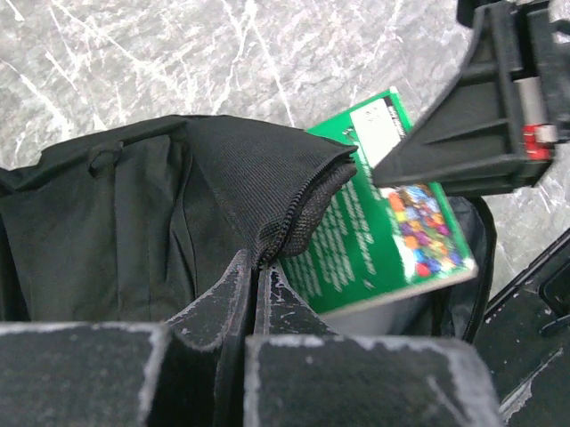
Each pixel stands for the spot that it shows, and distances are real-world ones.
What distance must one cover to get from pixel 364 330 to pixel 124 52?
418mm

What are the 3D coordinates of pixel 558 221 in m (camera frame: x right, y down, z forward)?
(0.285, 0.009, 0.402)

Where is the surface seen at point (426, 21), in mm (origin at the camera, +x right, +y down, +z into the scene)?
(170, -231, 465)

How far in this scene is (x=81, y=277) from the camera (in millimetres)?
310

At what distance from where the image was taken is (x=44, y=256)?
1.050ft

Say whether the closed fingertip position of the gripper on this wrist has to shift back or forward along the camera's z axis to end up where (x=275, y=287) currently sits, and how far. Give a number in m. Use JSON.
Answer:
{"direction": "back", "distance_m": 0.045}

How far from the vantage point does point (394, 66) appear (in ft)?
1.48

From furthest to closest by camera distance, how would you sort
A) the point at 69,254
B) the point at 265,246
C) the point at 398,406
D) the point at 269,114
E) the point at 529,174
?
the point at 269,114 > the point at 69,254 > the point at 529,174 > the point at 265,246 > the point at 398,406

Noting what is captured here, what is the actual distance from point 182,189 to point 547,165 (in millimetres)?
273

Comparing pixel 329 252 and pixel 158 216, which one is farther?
pixel 158 216

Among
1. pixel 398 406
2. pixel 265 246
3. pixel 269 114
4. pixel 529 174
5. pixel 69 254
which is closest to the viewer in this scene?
pixel 398 406

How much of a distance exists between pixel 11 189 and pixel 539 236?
0.52 meters

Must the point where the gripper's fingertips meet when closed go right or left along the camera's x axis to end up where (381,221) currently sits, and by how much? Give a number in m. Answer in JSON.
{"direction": "right", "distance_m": 0.068}

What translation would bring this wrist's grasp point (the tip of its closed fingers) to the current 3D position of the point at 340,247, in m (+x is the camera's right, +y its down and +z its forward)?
(0.044, 0.003, 0.089)

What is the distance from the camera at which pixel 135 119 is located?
0.44 metres

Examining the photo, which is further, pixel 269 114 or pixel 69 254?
pixel 269 114

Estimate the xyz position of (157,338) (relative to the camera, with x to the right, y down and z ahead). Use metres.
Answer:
(-0.011, 0.011, 0.034)

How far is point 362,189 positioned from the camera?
0.799 ft

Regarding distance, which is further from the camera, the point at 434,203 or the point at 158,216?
the point at 158,216

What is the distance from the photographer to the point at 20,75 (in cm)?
45.5

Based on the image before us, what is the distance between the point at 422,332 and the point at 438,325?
0.02 meters

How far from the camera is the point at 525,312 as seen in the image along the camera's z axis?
0.38 m

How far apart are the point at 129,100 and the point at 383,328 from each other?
1.218 feet

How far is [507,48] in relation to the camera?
0.713 feet

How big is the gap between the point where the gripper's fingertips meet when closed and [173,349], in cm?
11.3

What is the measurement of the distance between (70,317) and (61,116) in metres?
0.25

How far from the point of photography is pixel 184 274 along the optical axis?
326mm
